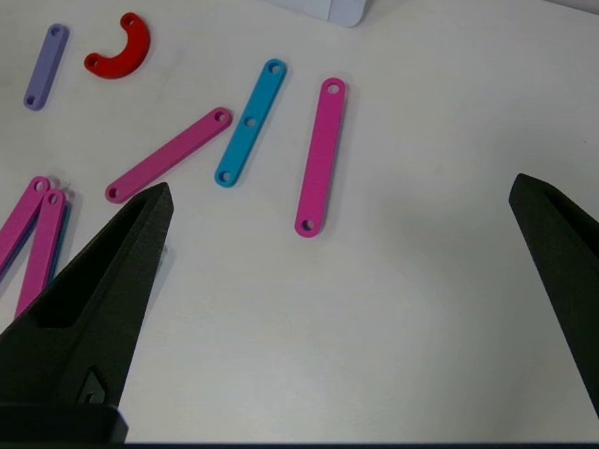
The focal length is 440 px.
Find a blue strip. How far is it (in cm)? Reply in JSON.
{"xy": [252, 121], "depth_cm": 37.7}
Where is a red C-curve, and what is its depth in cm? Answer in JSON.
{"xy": [110, 68], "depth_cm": 40.7}
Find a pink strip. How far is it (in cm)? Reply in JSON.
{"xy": [209, 125], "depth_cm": 37.8}
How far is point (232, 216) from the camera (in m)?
0.37
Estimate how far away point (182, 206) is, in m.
0.38
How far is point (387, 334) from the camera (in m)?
0.33
